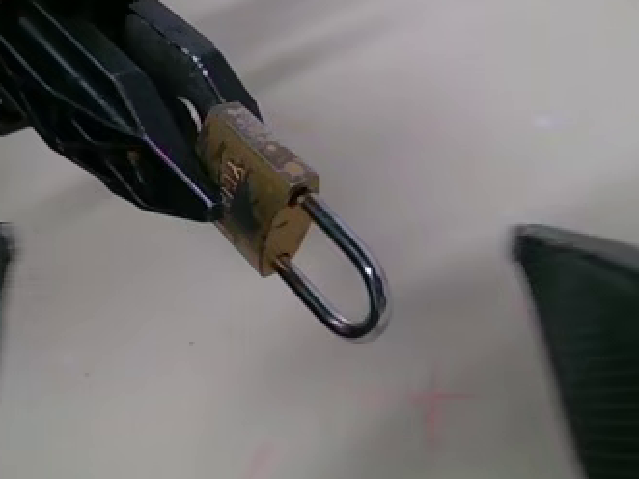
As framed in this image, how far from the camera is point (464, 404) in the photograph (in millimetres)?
224

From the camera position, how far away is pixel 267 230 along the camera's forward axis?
0.122m

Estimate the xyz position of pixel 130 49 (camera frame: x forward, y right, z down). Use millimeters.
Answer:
(152, -39, -39)

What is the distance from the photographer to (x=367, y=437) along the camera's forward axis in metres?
0.222

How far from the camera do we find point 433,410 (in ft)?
0.736

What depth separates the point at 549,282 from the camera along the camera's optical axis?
0.320 ft

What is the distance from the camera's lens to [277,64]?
1.024ft

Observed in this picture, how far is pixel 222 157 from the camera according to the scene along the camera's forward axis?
0.126 meters

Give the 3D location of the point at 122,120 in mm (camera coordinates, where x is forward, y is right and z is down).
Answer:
(126, -33, -20)

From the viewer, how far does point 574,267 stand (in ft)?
0.302

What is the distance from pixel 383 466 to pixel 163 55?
0.430 feet

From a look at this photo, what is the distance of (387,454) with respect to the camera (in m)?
0.219

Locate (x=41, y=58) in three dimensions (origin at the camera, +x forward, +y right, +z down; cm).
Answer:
(14.0, -5.3, -3.5)
